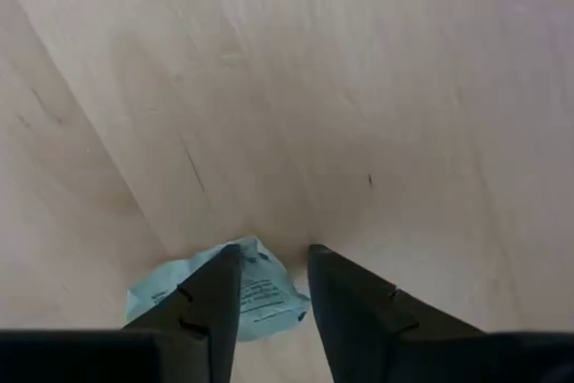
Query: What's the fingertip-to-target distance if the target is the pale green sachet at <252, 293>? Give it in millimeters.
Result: 14
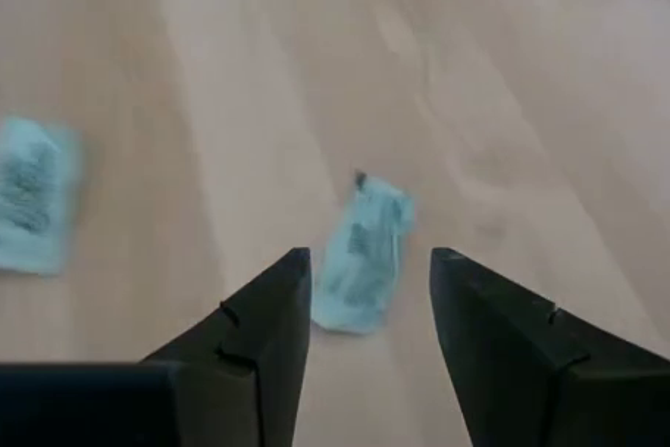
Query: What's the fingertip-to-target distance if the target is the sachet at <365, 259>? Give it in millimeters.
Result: 58
